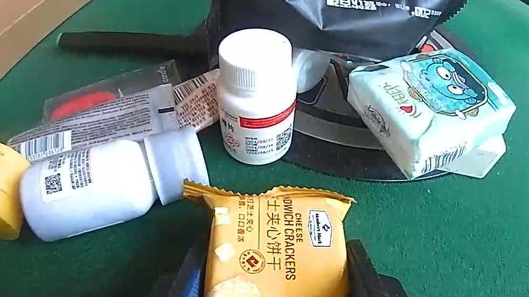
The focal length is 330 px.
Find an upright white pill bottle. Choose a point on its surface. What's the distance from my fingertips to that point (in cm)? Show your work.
Where the fingertips would meet: pixel (278, 253), depth ≈ 12.9 cm
Upright white pill bottle: pixel (257, 96), depth ≈ 12.2 cm
Forward = object depth - fingertip depth = 12.2 - 12.9 = -0.7 cm
Right of the fingertips ≈ -0.8 cm
Down from the fingertips ≈ -6.1 cm
Distance = √(forward² + right² + down²) = √((-0.7)² + (-0.8)² + (-6.1)²) = 6.2 cm
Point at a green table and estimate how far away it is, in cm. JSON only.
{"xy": [470, 248], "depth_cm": 13.4}
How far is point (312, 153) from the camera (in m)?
0.16
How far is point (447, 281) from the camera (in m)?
0.12
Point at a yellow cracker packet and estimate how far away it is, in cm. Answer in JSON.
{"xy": [273, 285], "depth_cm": 8.8}
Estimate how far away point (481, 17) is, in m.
0.30
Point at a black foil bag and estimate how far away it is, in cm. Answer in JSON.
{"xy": [330, 5], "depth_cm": 13.0}
